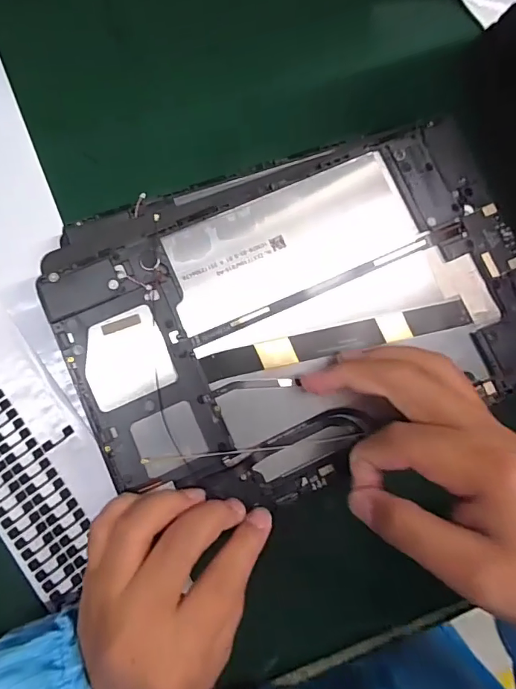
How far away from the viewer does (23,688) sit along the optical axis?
0.644 ft

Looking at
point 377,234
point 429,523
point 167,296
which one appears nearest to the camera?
point 429,523

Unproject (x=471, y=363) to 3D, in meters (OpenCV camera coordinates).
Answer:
(0.105, 0.005, 0.256)

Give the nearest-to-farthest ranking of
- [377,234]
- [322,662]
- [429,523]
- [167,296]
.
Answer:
[429,523], [167,296], [377,234], [322,662]

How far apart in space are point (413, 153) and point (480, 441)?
15.0 centimetres

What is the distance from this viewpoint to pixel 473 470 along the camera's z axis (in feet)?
0.605

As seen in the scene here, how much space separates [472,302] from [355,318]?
2.53 inches

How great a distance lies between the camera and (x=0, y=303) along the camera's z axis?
24.9cm

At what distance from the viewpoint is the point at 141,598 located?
0.604 ft

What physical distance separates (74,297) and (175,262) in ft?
0.176

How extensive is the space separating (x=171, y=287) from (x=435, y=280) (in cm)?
14.0

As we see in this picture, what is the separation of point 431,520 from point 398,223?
0.143 metres

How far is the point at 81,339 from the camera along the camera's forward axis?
213mm

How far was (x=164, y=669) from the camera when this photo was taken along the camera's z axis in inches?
7.10

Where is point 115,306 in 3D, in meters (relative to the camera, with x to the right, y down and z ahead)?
(-0.073, -0.021, 0.216)

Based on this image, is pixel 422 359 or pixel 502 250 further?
pixel 502 250

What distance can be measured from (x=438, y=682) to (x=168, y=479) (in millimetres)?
201

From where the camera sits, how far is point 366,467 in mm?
212

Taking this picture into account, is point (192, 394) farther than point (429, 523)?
Yes

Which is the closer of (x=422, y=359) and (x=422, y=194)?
(x=422, y=359)

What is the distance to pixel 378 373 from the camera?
0.218m

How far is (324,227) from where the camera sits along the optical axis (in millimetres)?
242

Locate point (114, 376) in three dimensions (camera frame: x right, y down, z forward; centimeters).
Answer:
(-7.4, 1.4, 21.8)
